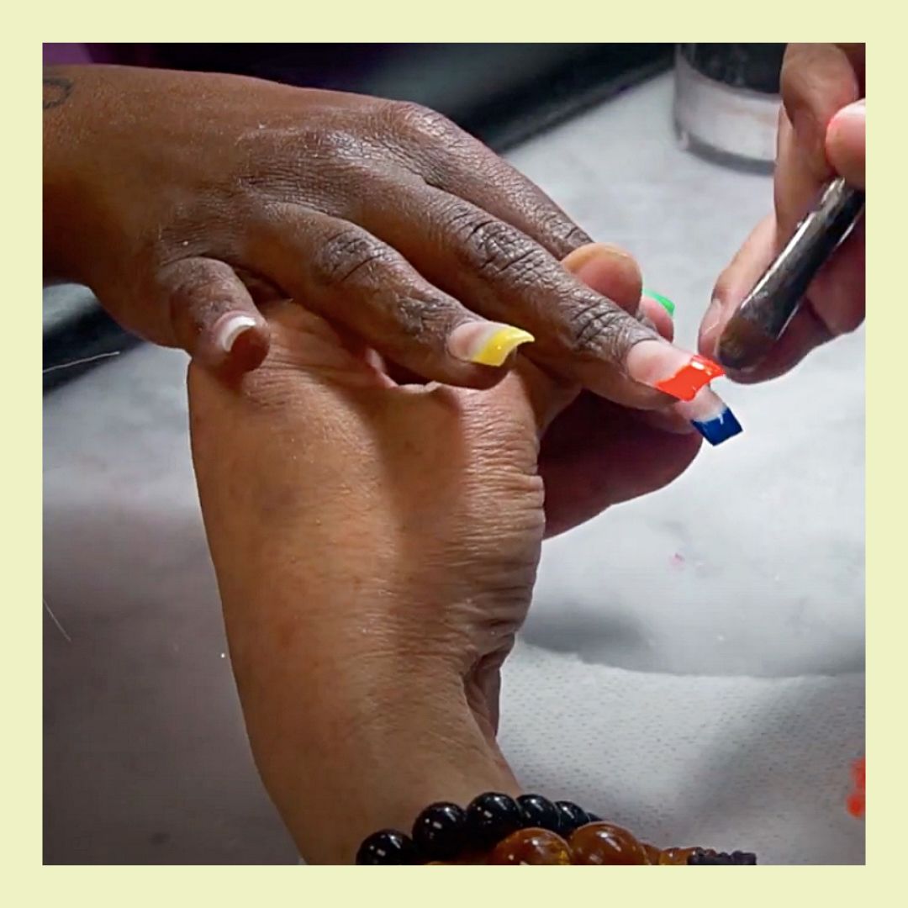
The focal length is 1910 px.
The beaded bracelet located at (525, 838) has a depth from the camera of 13 inches.
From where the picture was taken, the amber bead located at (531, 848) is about 13 inches away.
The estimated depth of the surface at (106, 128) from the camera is 18 inches.
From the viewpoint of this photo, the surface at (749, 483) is 20 inches away.
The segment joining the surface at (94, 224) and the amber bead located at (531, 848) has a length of 8 inches.
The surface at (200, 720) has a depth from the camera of 17 inches.
